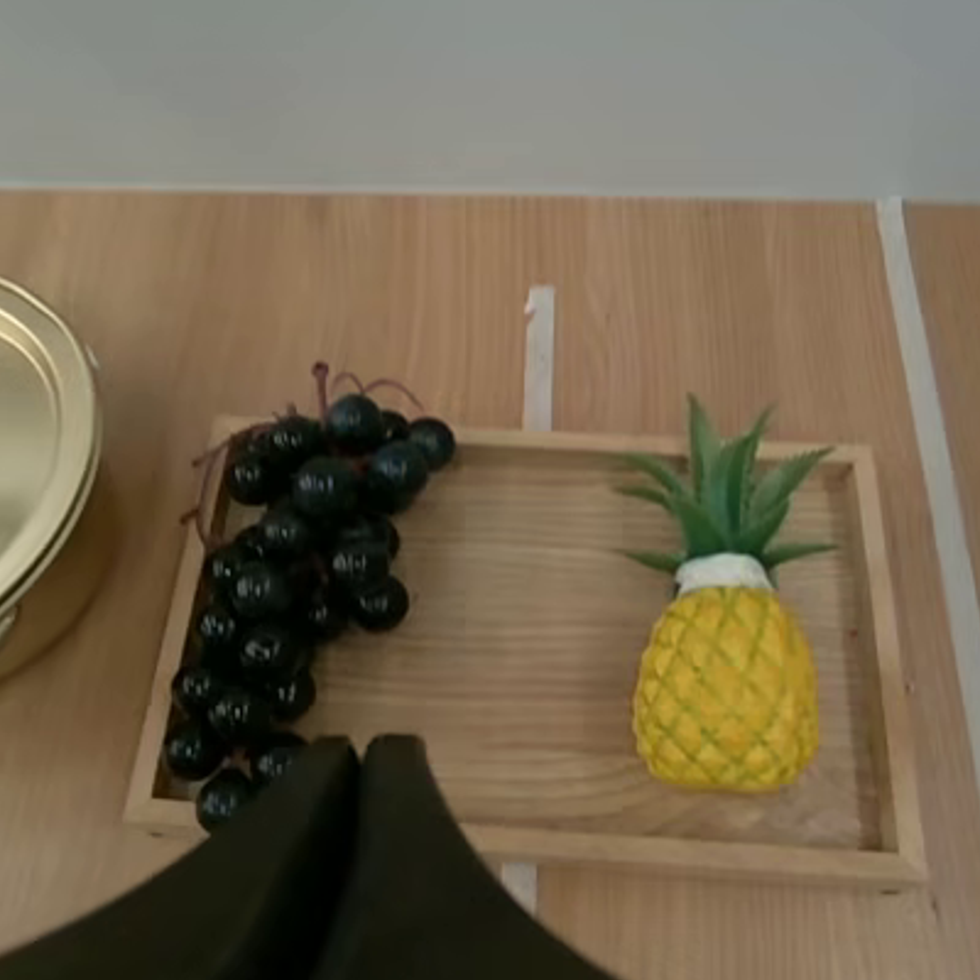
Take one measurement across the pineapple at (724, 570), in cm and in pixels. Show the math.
Actual size ≈ 11.3 cm
Opposite edges: (721, 438), (730, 789)
Apparent size = √((730 − 721)² + (789 − 438)²) = 351 px
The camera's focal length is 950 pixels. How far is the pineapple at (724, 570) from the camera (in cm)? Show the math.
Distance from the camera = focal length × actual size / apparent size = 950 × 11.3 / 351 = 30.6 cm
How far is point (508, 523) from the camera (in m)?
0.374
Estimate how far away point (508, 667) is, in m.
0.348
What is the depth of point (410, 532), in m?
0.374
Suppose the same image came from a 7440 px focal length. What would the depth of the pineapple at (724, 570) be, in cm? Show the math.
Distance from the camera = focal length × actual size / apparent size = 7440 × 11.3 / 351 = 239.5 cm
